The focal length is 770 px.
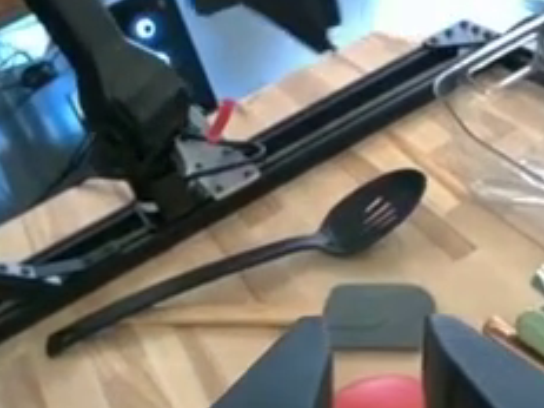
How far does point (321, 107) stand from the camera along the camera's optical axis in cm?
80.4

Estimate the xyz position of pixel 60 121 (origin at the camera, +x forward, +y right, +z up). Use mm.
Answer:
(2638, -706, 276)

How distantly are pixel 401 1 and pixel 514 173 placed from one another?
240.9 cm

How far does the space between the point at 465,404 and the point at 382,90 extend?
74.0cm

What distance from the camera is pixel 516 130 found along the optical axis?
2.295 ft

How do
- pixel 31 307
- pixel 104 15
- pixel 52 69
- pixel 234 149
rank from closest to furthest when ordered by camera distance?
pixel 104 15 → pixel 31 307 → pixel 234 149 → pixel 52 69

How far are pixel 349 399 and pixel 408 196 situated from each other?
0.688 ft

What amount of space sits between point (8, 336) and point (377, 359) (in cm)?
34.5

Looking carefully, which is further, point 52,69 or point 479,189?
point 52,69

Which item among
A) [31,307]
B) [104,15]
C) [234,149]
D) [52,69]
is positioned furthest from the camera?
[52,69]

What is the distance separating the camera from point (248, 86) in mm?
2683

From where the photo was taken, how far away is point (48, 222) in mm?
817

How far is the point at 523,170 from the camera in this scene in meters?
0.649

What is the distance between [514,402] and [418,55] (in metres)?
0.778

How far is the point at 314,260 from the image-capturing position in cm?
65.2

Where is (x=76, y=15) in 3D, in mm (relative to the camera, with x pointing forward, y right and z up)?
(617, -152, 148)

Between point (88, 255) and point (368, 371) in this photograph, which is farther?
point (88, 255)

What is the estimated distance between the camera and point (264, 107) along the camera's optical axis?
86.3 centimetres

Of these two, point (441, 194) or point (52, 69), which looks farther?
point (52, 69)

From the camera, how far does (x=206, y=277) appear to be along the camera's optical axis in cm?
65.1

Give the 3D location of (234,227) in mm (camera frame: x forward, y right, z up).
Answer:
(722, -34, -22)

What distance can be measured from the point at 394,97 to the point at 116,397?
1.304 ft

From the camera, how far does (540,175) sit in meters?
0.639
